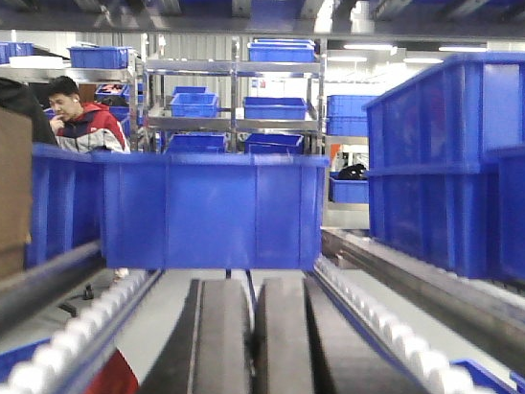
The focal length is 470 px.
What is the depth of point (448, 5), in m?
0.893
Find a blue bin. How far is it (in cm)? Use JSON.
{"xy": [220, 211], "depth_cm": 71.4}
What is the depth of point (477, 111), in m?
0.665
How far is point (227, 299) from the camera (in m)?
0.103
